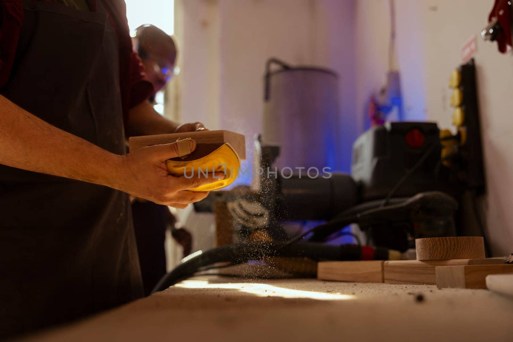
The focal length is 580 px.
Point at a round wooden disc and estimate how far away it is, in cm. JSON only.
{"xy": [450, 248], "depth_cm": 100.2}
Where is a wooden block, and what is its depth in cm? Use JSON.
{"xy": [424, 269], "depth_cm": 102.4}
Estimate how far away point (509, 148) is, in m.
1.440
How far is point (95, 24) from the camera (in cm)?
119.3
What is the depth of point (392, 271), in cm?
109.8
